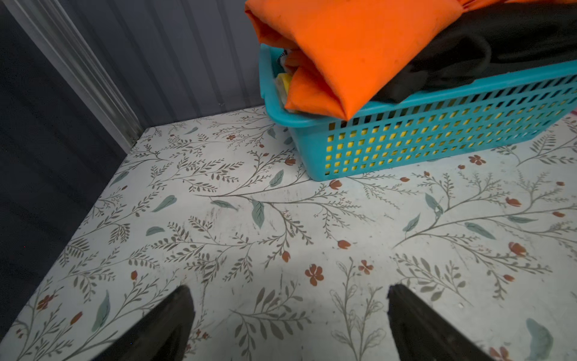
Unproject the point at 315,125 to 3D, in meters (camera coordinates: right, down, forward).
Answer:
(0.024, -0.043, 0.174)

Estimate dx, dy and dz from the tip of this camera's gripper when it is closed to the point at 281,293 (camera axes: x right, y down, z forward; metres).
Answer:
(-0.006, 0.042, 0.079)

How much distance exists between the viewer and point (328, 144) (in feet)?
0.65

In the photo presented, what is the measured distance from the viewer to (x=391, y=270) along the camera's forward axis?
0.574 feet

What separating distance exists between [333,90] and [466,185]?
0.676ft

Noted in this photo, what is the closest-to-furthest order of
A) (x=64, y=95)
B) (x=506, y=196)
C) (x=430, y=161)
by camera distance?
(x=506, y=196) < (x=430, y=161) < (x=64, y=95)

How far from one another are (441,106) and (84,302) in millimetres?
375

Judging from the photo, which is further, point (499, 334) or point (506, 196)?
point (506, 196)

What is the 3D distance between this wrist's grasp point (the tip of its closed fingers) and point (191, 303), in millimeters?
46

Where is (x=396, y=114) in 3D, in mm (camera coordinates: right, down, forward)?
(96, -54, 179)

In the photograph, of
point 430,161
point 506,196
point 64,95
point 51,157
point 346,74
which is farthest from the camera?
point 64,95

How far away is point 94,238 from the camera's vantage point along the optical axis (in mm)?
245

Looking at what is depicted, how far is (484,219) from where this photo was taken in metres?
0.20

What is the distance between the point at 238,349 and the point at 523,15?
1.062 feet

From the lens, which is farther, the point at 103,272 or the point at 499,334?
the point at 103,272

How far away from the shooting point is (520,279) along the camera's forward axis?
0.16 m

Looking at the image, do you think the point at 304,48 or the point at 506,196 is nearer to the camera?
the point at 304,48

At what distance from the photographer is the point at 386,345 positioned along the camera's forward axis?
5.60 inches

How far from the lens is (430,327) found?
66 mm

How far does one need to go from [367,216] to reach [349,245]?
3.8 centimetres

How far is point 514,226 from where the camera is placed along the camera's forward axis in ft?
0.62

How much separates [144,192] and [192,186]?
0.07 m

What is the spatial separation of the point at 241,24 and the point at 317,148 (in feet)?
1.02

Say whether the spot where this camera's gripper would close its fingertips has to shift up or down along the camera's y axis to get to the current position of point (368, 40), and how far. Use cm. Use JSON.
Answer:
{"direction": "up", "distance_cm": 13.1}

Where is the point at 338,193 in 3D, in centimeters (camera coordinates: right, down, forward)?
(5.9, 1.6, 23.8)

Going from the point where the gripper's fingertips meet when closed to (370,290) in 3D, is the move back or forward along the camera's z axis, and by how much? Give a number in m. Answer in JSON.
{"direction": "forward", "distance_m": 0.072}

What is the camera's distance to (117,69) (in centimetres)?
38.7
